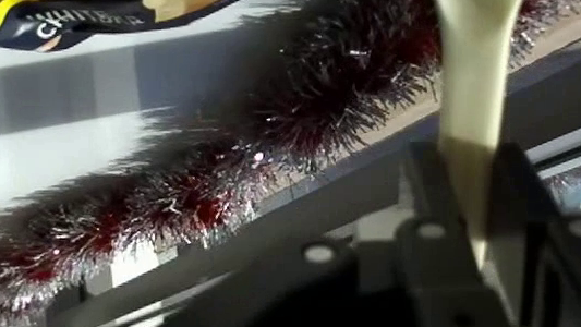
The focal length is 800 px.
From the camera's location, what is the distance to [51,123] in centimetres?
53.4

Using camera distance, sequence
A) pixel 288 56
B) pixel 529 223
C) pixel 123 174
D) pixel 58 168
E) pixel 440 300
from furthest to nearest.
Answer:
pixel 123 174
pixel 58 168
pixel 288 56
pixel 529 223
pixel 440 300

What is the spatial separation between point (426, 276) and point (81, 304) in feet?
3.45

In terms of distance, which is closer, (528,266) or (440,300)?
(440,300)

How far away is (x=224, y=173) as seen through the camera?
1.923 feet

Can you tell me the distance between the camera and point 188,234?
0.66 meters

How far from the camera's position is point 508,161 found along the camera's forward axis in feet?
0.50

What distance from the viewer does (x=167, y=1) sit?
0.28 m

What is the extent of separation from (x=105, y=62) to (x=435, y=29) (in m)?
0.19

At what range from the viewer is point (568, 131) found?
54.2 centimetres

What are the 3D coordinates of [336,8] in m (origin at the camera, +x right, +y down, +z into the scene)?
(0.025, -0.085, 0.430)

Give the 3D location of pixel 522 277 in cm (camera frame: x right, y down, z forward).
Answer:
(4.0, 2.0, 13.8)

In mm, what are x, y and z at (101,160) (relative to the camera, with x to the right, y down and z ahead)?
(-147, -3, 636)

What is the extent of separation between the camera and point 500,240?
15.0cm

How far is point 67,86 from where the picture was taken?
477mm

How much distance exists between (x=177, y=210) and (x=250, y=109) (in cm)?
13.6

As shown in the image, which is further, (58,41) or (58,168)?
(58,168)

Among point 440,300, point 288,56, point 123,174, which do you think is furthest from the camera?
point 123,174

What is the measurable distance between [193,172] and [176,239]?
7.4cm

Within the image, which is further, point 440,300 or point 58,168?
point 58,168

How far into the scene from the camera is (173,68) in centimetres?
47.9

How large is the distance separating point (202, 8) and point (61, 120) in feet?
0.86

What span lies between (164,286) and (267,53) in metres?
0.53
